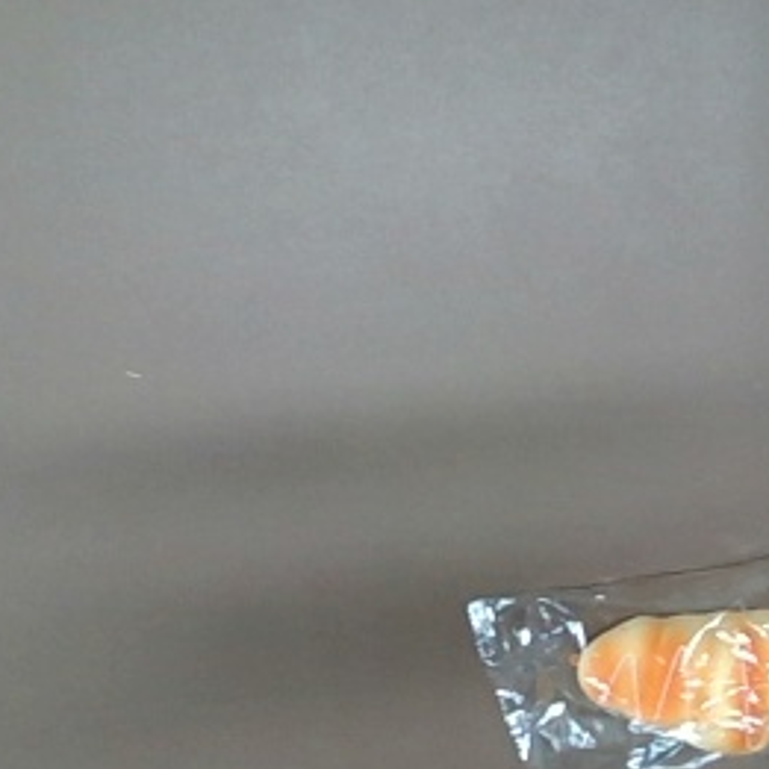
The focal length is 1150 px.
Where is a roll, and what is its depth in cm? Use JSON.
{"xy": [729, 679], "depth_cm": 48.5}
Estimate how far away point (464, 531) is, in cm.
51.1
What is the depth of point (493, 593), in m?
0.515
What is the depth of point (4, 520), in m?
0.504
